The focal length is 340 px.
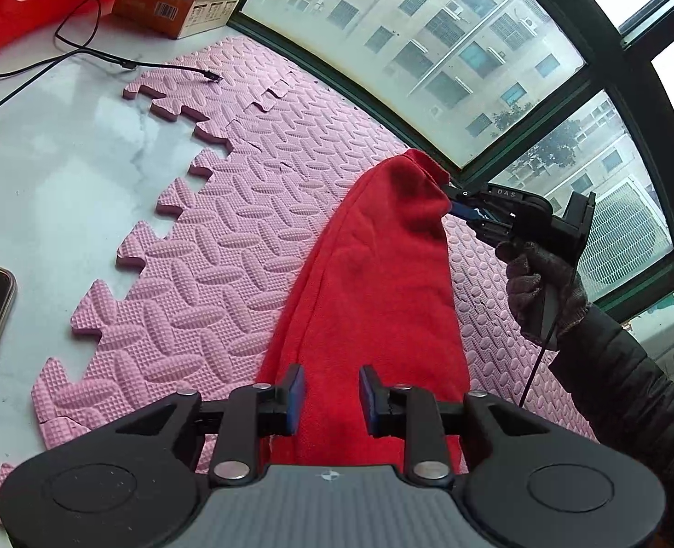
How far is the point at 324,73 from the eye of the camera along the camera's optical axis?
1.831 ft

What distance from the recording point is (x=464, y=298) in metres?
0.41

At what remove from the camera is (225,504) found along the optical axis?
0.05 metres

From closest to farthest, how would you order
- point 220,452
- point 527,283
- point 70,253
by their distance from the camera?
point 220,452, point 70,253, point 527,283

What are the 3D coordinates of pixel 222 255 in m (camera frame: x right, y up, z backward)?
(-0.081, 0.013, -0.233)

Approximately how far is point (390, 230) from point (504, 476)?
252 mm

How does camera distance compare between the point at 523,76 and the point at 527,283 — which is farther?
the point at 523,76

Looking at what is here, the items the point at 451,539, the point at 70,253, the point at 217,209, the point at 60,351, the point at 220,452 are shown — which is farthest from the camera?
the point at 217,209

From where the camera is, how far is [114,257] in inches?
7.43

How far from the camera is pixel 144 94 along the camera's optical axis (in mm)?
281

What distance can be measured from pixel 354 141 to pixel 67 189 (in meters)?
0.37

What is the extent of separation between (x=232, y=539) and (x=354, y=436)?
13.3cm

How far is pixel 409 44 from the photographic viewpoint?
20.46 inches

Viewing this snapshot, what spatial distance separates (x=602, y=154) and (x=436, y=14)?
45.9cm

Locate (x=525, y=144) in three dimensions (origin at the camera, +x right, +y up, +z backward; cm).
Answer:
(36.6, 25.6, -56.0)

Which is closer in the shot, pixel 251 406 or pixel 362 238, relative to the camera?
pixel 251 406

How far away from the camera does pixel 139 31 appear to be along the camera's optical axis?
33.5cm

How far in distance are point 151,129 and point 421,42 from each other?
19.84 inches

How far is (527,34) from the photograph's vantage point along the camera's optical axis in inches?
17.27

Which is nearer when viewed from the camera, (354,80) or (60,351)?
(60,351)

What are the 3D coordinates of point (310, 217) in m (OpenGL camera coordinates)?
(-0.024, 0.052, -0.312)

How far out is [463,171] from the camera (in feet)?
2.18

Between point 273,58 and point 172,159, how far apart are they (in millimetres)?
335
